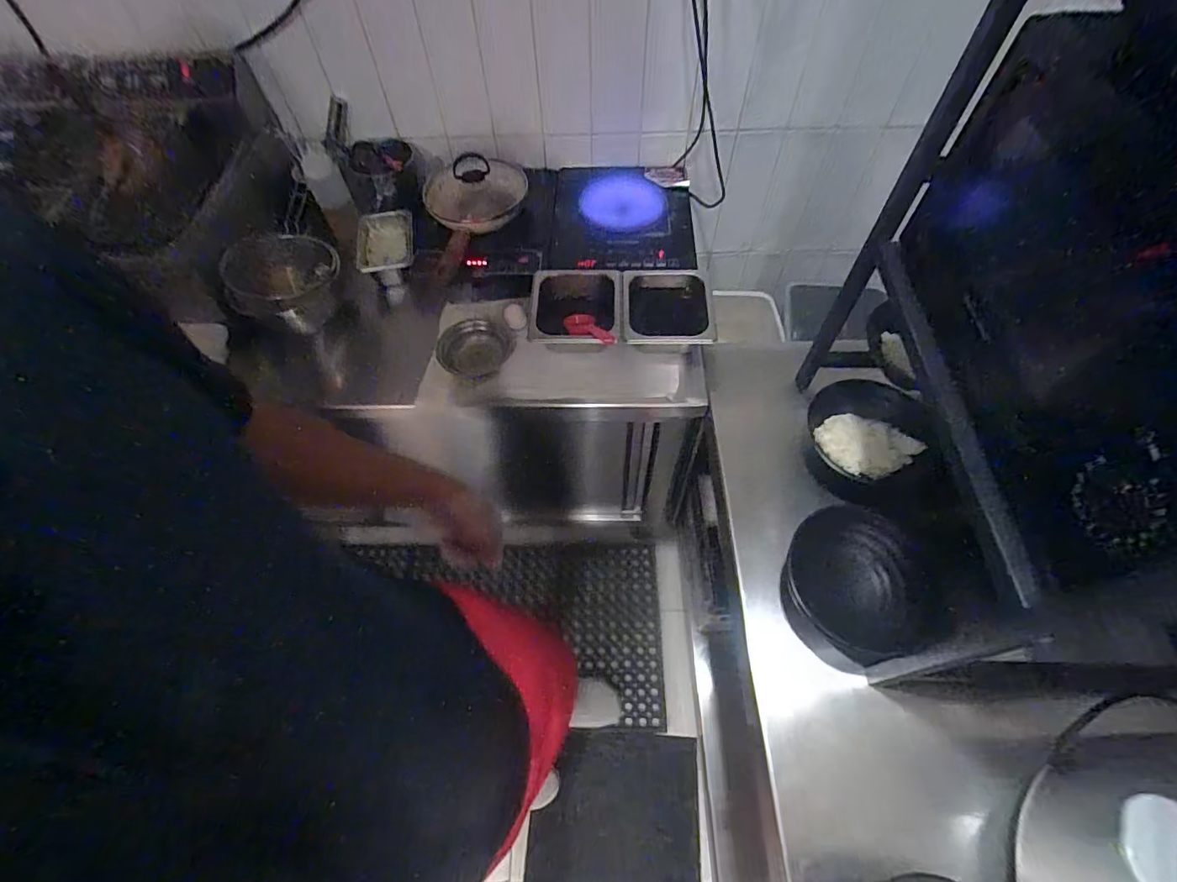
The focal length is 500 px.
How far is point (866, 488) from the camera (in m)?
0.740
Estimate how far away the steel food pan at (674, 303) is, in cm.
92.8
